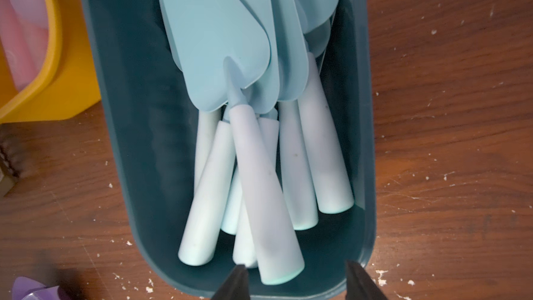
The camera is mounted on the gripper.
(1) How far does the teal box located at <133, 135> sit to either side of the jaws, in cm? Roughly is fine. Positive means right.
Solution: -11
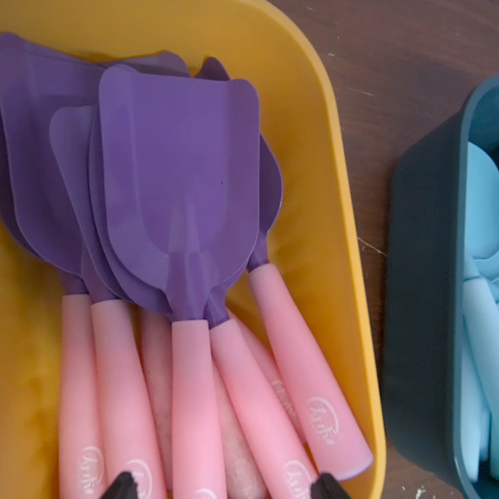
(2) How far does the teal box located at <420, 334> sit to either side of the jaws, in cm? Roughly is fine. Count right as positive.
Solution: 13
